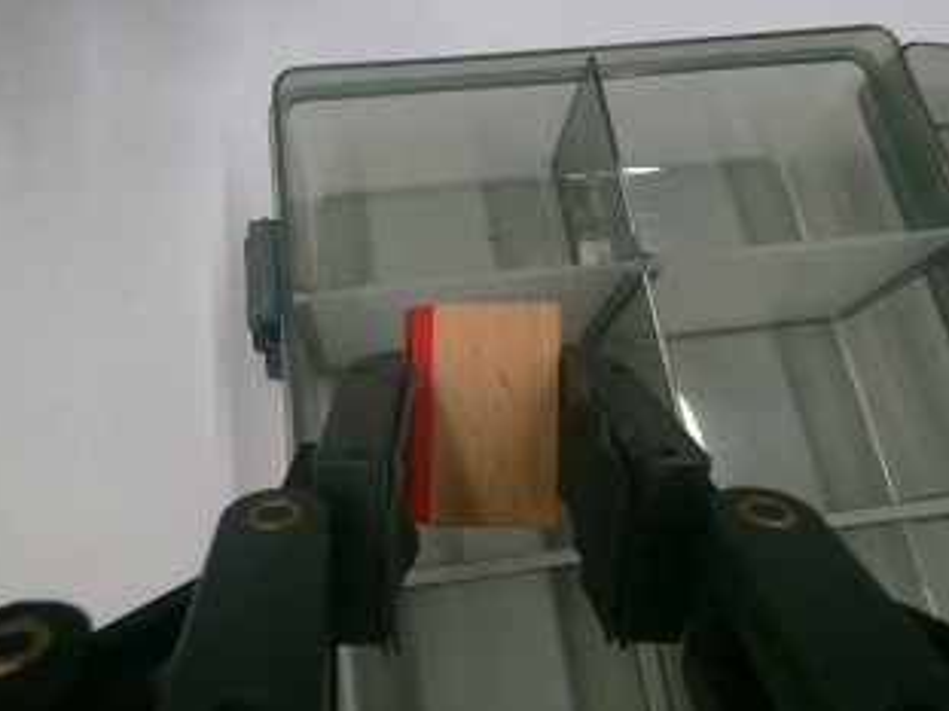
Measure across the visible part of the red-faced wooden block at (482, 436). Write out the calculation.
Physical span ≈ 3.0 cm
Edges: (482, 303), (482, 526)
Span in pixels = 526 - 303 = 223 px
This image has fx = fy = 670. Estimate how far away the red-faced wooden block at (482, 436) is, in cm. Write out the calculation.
Distance from the camera = focal length × physical span / span in pixels = 670 × 3.0 / 223 = 9.0 cm
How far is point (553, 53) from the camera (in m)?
0.14
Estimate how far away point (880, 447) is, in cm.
15.3
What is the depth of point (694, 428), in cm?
15.3
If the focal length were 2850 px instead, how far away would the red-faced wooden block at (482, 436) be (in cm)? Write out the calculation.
Distance from the camera = focal length × physical span / span in pixels = 2850 × 3.0 / 223 = 38.3 cm
